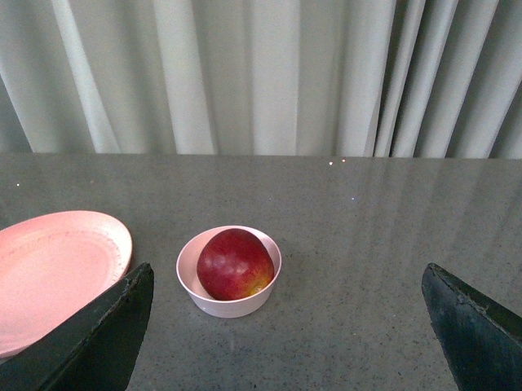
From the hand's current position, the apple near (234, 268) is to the left.
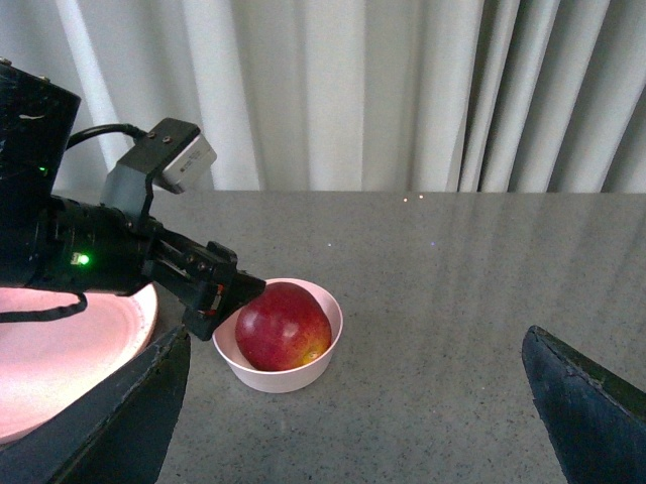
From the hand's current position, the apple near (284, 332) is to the left.
